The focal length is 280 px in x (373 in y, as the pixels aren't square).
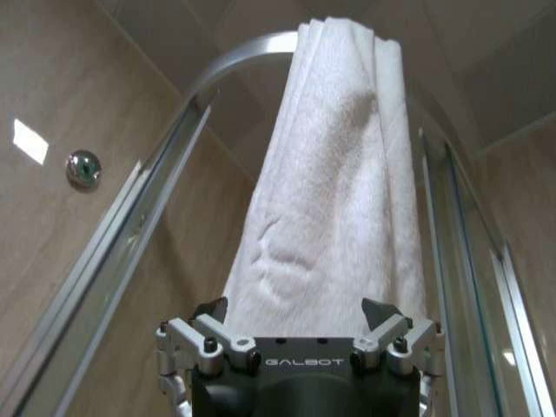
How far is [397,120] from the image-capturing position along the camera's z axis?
440mm
